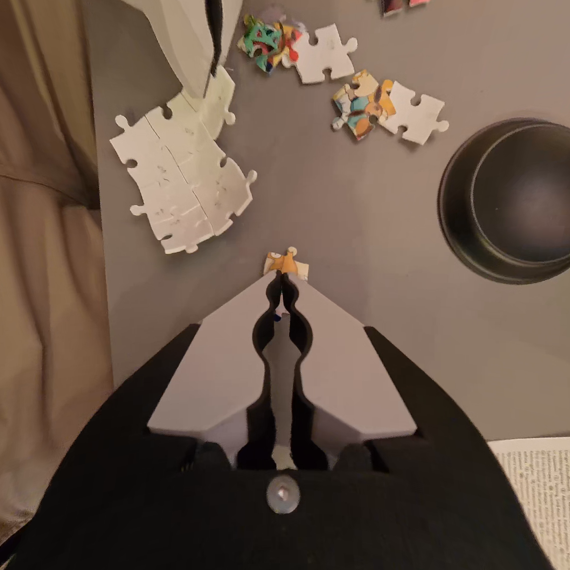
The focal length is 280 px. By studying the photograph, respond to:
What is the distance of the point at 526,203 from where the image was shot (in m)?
0.151

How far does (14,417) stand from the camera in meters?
0.165

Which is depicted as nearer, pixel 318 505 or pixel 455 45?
pixel 318 505

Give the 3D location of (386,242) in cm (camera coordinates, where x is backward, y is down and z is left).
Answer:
(-16.2, -2.3, -5.8)

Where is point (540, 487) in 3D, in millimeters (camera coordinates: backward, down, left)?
(-157, 118, -148)

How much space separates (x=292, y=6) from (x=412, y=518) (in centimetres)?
22.7

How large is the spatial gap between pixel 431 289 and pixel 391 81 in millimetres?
116

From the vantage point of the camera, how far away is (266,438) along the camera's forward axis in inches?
6.18

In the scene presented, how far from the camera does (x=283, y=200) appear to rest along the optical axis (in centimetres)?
16.3

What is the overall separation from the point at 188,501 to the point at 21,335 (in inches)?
7.44

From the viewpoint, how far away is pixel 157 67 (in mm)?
164

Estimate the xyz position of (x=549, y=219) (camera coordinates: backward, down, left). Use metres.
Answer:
(-0.151, -0.033, -0.138)

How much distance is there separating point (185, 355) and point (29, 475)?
0.188m

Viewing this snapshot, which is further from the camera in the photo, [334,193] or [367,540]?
[334,193]

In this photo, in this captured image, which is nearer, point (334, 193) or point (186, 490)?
point (186, 490)

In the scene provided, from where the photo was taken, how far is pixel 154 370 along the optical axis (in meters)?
0.077

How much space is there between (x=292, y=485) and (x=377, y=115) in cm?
17.5

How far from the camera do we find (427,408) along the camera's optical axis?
0.222ft

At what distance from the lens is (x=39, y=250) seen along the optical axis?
19.0cm

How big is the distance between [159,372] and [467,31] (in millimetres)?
230

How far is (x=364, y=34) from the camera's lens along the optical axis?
6.52 inches
